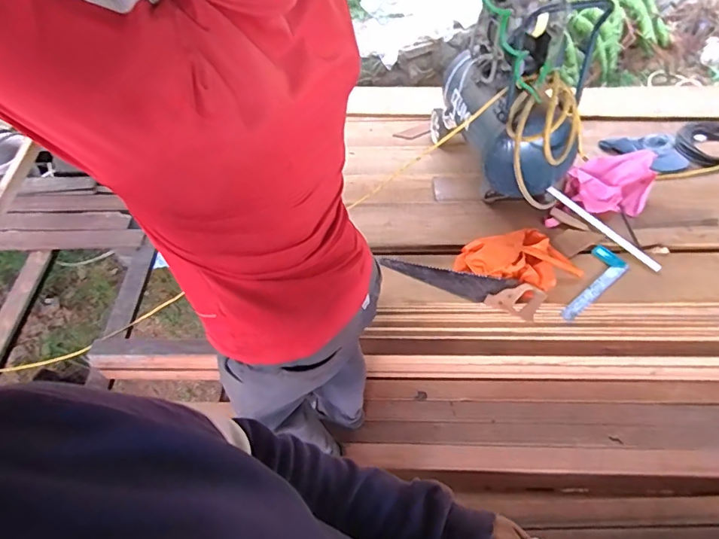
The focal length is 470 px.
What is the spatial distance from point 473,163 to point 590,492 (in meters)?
1.16

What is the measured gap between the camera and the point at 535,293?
1361 millimetres

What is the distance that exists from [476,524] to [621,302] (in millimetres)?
1187

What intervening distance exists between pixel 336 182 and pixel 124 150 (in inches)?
13.03

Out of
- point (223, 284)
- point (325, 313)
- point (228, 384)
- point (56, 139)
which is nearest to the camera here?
point (56, 139)

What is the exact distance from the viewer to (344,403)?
136.1 centimetres

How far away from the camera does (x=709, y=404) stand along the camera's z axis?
145.0 centimetres

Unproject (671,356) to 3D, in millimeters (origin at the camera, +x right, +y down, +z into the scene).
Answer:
(989, 276, 1485)

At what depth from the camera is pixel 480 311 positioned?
1.42m

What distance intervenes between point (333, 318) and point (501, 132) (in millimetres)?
935

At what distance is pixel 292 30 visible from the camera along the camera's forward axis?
0.41 meters

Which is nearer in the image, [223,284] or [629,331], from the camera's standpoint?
[223,284]

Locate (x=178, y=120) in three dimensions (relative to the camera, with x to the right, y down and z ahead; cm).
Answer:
(-12.8, -10.6, 33.3)

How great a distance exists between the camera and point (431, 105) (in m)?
2.11

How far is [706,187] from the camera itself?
65.25 inches

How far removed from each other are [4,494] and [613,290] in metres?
1.53

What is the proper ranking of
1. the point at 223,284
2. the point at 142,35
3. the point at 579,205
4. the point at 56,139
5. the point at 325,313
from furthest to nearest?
1. the point at 579,205
2. the point at 325,313
3. the point at 223,284
4. the point at 56,139
5. the point at 142,35

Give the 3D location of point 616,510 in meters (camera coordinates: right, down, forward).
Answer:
(0.726, 0.680, 1.323)

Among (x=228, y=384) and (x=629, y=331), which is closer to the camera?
(x=228, y=384)

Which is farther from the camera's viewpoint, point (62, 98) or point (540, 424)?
point (540, 424)

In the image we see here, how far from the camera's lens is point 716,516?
1.31 metres

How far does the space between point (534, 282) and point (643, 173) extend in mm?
611

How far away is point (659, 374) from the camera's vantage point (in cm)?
149.7
